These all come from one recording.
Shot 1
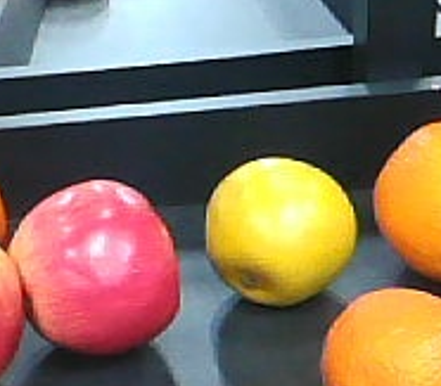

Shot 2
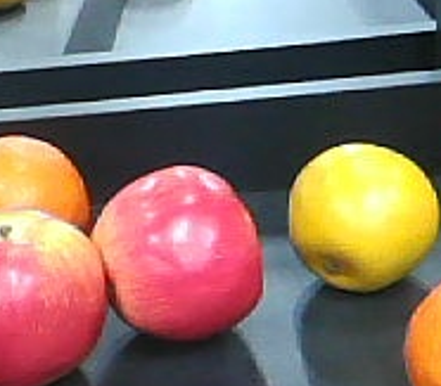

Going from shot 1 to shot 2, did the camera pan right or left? left
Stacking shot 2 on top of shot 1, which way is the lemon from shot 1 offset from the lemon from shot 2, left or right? left
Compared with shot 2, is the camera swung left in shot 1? no
